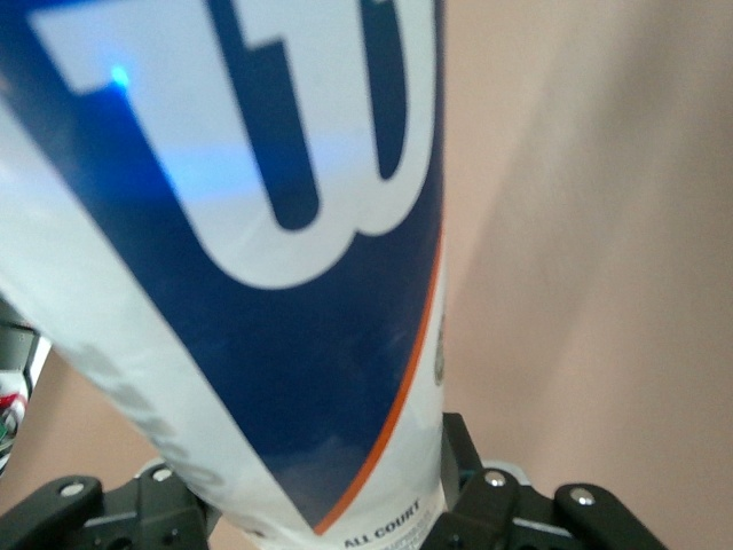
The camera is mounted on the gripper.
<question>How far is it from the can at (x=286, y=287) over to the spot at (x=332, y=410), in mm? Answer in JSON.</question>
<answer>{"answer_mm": 26}</answer>
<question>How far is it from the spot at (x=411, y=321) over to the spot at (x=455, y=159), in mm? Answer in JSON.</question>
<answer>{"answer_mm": 297}</answer>
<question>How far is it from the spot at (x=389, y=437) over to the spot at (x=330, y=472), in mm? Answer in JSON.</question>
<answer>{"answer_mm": 13}</answer>
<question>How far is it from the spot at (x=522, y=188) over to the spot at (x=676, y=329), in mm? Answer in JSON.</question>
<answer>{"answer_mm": 133}</answer>
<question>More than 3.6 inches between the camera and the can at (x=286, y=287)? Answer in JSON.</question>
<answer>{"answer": false}</answer>
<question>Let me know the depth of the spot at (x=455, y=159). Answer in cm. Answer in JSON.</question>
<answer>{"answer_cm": 34.2}</answer>
